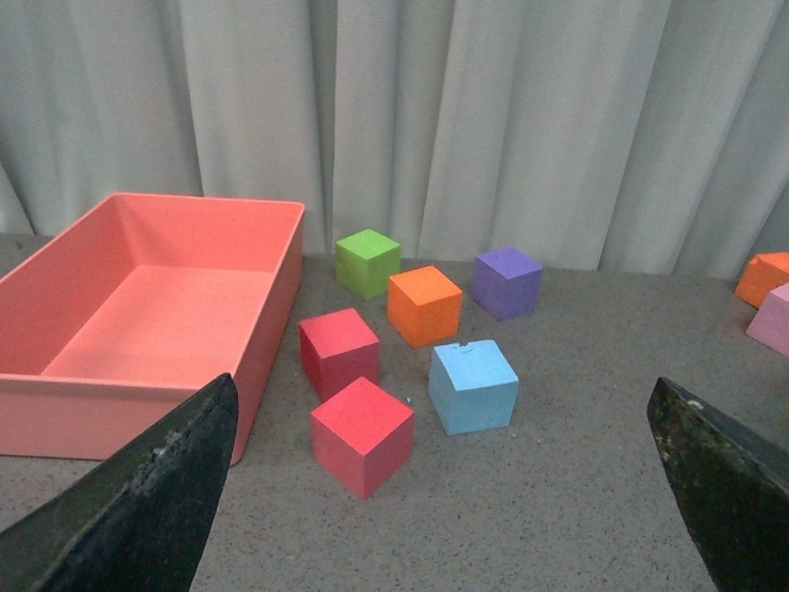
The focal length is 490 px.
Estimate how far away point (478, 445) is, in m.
0.44
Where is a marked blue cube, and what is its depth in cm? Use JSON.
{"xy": [472, 382], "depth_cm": 42.1}
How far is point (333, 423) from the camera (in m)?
0.38
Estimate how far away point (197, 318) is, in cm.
57.2
